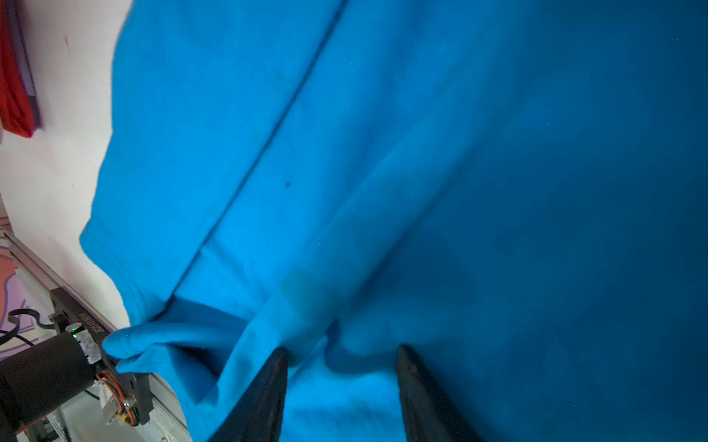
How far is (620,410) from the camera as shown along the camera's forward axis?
0.069 m

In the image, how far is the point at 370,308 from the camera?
95 mm

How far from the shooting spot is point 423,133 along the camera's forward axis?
2.83 inches

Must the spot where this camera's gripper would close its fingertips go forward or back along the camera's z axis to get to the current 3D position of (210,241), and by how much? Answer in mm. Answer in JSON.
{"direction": "forward", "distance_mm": 33}

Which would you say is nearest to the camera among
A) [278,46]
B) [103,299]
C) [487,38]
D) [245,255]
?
[487,38]

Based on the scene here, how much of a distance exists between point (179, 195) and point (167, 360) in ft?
0.313

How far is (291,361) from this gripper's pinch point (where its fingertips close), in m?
0.023

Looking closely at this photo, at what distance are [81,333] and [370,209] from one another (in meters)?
0.359

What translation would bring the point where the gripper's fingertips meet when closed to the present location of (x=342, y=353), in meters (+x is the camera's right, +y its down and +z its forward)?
(0.001, 0.001, 0.006)

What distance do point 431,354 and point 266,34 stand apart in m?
0.118

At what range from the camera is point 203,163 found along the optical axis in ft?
0.364

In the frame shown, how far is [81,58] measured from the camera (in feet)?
0.515

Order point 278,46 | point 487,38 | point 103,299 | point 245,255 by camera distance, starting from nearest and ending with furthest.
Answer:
point 487,38
point 278,46
point 245,255
point 103,299

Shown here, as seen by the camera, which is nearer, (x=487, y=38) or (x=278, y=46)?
(x=487, y=38)

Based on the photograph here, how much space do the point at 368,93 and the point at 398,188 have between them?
2.9 centimetres

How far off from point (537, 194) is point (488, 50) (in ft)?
0.124

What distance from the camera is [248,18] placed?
83 millimetres

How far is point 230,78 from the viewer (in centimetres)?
9.3

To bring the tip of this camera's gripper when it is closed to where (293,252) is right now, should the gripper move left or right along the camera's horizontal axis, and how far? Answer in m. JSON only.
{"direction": "left", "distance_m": 0.019}

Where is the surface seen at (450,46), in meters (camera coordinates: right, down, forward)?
(0.029, -0.043, 0.065)

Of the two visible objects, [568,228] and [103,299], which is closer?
[568,228]

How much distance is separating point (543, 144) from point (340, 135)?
0.057 m

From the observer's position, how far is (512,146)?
67mm

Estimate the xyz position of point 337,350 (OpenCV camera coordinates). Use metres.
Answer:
(-0.001, 0.050, 0.101)

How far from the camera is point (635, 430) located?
2.65 inches

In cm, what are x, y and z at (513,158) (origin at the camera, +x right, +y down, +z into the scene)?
(4.8, -1.6, 6.8)
